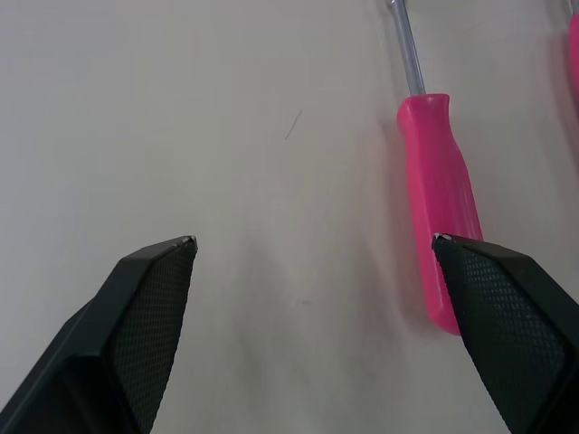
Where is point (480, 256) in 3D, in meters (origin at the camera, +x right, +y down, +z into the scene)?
(0.042, 0.008, 0.076)

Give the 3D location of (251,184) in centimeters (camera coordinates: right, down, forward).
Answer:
(-1.5, -1.4, 14.9)

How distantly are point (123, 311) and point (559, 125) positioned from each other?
182mm

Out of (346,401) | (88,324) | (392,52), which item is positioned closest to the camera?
(88,324)

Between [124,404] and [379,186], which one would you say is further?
[379,186]

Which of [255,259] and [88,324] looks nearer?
[88,324]

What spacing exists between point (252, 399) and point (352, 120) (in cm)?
11.8

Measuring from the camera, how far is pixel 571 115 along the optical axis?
0.151 m

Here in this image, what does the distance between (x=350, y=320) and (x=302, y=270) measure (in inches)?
1.02

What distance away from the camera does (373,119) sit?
155 mm

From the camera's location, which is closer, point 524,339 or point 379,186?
point 524,339

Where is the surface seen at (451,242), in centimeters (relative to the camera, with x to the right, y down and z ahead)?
(4.2, 0.6, 9.1)

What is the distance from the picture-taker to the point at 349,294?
0.444ft

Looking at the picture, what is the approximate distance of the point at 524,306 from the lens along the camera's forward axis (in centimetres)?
6.4

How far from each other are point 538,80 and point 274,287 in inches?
5.91

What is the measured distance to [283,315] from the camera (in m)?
0.134

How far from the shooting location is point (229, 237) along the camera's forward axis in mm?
143

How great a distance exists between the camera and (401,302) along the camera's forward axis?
5.24 inches

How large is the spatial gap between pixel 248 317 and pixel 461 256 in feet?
0.264

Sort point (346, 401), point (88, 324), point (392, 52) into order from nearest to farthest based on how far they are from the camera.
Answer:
point (88, 324), point (346, 401), point (392, 52)

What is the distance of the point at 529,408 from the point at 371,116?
122 millimetres

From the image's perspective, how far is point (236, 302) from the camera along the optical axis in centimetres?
13.6

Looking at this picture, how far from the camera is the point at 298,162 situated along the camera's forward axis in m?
0.150
